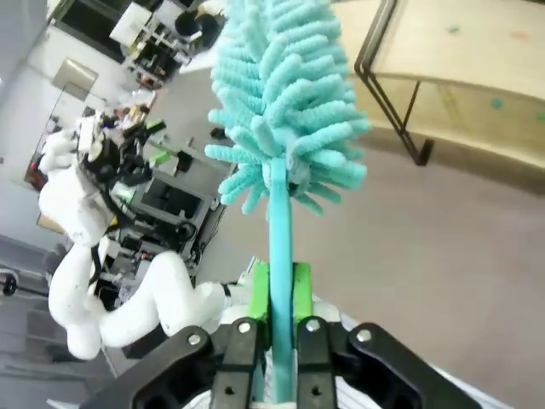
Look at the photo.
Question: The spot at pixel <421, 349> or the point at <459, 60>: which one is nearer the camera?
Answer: the point at <459, 60>

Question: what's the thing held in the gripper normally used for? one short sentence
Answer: It's normally used for wiping dust off surfaces.

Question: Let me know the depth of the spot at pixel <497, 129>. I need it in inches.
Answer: 16.9 inches

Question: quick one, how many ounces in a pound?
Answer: 16 ounces

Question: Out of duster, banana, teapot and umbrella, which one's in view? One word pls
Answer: Duster

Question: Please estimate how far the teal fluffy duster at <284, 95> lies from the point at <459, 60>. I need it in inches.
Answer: 13.7 inches

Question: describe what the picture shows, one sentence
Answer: A black gripper with green fingertips holds a fluffy teal duster by its handle, with a white robot arm, cluttered equipment and a light wooden table in the background.

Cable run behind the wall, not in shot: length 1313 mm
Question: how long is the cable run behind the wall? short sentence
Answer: The cable run is 1313 mm long.

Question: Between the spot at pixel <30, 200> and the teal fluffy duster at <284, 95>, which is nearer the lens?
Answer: the teal fluffy duster at <284, 95>

